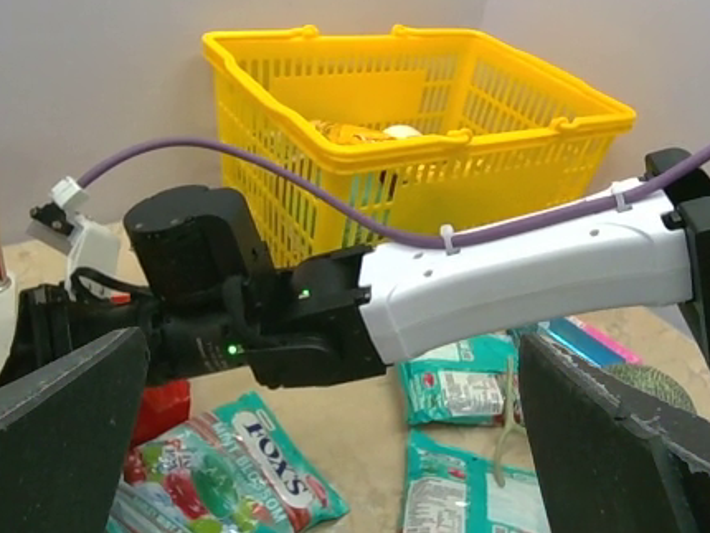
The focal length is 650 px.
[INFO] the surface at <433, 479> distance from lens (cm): 55.7
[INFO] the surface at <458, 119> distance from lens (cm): 100.5
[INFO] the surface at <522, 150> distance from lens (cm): 69.3
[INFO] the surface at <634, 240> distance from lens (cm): 32.8
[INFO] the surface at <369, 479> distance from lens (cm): 57.7
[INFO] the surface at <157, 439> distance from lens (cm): 51.7
